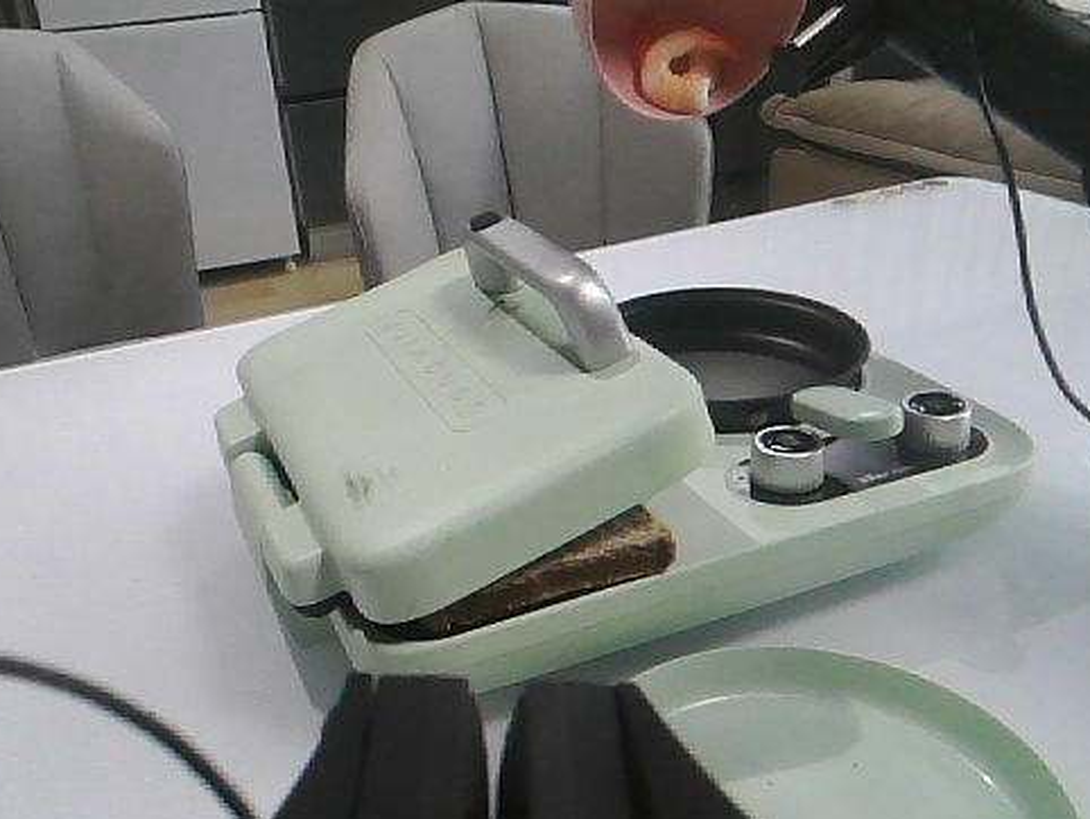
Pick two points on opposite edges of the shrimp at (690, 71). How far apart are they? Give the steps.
Physical span ≈ 3.8 cm
Edges: (650, 45), (713, 86)
Span in the image = √((713 - 650)² + (86 - 45)²) = 75 px
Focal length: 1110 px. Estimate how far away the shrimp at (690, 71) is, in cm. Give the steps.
Depth = focal length · physical span / span in the image = 1110 · 3.8 / 75 = 56.2 cm
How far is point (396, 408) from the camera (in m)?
0.49
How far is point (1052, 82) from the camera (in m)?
0.47
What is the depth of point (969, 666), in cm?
49.0
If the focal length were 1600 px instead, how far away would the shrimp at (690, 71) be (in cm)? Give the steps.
Depth = focal length · physical span / span in the image = 1600 · 3.8 / 75 = 81.1 cm
